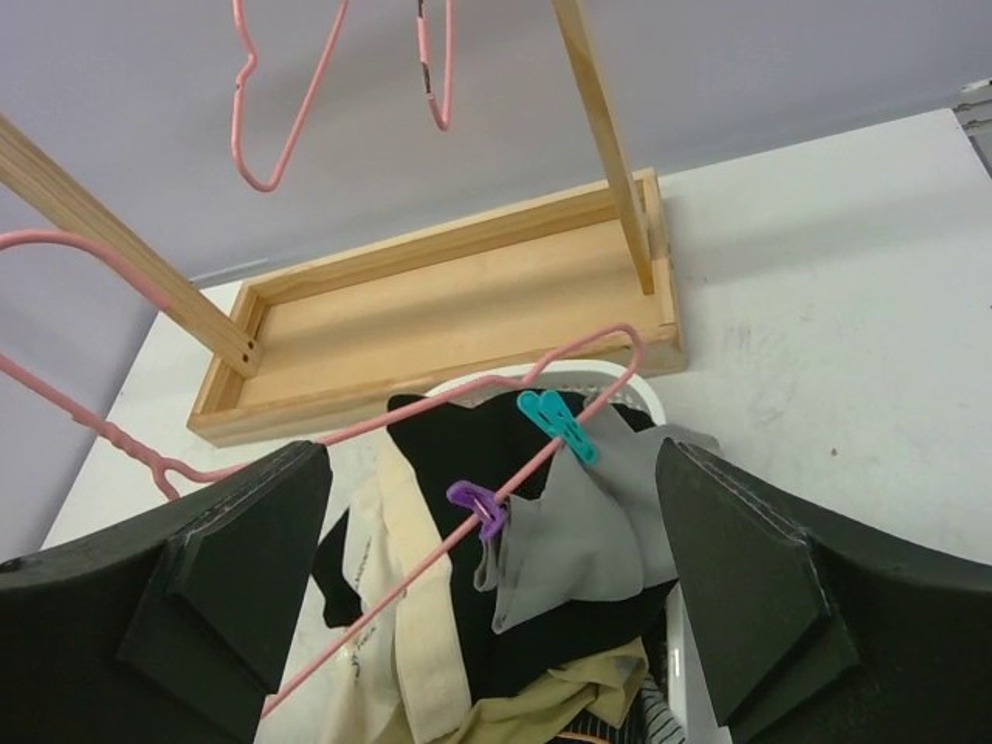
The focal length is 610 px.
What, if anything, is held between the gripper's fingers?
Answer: The gripper's fingers are apart and do not appear to be holding anything.
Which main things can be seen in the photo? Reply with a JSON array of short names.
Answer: ["clothes hangers", "wooden rack", "laundry basket", "clothes", "clothespins", "white table", "gripper fingers"]
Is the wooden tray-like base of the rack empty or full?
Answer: Empty
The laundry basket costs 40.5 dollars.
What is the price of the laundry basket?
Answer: The laundry basket costs 40.5 dollars.
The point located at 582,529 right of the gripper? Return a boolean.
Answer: true
